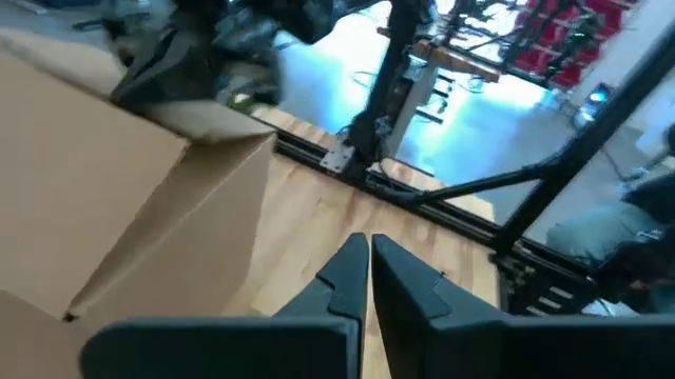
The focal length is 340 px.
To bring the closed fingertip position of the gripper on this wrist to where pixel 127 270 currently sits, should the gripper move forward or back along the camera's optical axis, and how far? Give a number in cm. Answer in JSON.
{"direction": "forward", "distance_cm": 12.2}

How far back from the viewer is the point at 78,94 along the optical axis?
0.805ft

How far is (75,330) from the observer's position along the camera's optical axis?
0.680 ft

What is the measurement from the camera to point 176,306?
0.340m

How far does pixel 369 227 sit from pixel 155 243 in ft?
1.654

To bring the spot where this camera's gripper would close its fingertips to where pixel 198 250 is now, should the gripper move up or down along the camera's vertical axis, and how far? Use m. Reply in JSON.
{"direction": "down", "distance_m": 0.037}

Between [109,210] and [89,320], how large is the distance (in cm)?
7.0

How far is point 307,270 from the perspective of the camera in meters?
0.591

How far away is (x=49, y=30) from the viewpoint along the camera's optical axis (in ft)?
7.401

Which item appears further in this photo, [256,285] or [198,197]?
[256,285]

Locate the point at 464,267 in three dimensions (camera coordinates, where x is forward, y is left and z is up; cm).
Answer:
(71.0, -25.9, -15.8)

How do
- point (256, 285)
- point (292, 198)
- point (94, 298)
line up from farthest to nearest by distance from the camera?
point (292, 198) > point (256, 285) > point (94, 298)

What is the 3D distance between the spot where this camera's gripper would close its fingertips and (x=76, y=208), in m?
0.214

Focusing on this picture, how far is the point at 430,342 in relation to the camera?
0.057 metres

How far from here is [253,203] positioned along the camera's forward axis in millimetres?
424

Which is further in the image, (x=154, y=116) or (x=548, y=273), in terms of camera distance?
(x=548, y=273)

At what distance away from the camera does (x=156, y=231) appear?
0.258 m

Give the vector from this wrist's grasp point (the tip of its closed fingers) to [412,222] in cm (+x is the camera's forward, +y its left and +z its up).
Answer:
(65.9, -15.3, -4.9)

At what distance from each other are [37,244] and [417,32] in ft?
1.863

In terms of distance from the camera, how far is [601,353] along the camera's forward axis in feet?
0.116

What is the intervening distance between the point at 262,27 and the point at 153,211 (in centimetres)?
20.5

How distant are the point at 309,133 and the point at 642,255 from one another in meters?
0.776

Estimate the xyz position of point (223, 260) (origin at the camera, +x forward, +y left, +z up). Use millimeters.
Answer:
(409, 141, -82)

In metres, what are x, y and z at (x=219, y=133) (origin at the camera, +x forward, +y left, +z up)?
(0.323, 0.114, 0.056)

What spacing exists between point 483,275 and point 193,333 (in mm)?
759

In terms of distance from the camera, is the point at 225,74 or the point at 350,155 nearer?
the point at 225,74

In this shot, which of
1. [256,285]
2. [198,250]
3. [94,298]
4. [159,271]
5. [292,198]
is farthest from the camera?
[292,198]
